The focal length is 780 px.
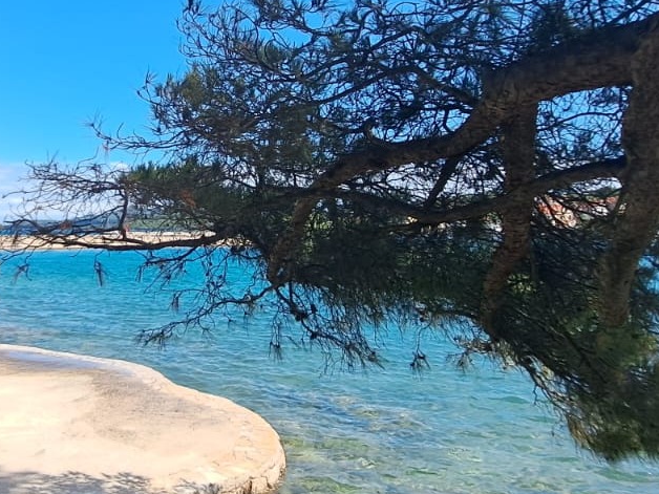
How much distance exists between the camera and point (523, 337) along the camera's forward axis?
3189 mm

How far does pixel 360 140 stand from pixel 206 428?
6.25m

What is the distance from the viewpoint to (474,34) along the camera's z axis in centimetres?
270

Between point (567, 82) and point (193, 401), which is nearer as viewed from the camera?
point (567, 82)

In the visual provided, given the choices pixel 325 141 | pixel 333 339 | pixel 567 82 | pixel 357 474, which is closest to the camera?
pixel 567 82

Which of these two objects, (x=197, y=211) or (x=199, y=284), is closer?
(x=197, y=211)

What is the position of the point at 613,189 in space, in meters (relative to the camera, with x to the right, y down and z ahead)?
(0.98, -0.21, 3.05)

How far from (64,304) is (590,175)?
2714cm

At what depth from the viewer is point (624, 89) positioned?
278 centimetres

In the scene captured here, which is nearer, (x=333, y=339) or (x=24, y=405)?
(x=333, y=339)

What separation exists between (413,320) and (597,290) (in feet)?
2.44

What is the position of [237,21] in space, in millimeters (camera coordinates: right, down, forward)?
(-368, -894, 3051)

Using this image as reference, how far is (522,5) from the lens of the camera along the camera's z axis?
2713 millimetres

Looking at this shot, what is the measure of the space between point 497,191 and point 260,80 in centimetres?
94

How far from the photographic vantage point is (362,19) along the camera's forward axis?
110 inches

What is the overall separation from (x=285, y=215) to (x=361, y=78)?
0.64 metres

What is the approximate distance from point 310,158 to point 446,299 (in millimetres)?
817

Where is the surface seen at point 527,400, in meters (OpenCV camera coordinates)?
(2.90, 2.32, 12.99)

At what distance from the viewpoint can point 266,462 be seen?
25.4ft

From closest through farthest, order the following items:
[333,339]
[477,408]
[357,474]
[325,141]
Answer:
[325,141], [333,339], [357,474], [477,408]

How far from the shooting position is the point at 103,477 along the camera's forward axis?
21.6 feet

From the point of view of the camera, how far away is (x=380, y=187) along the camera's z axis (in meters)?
3.11

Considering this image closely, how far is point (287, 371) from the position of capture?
14.3 meters
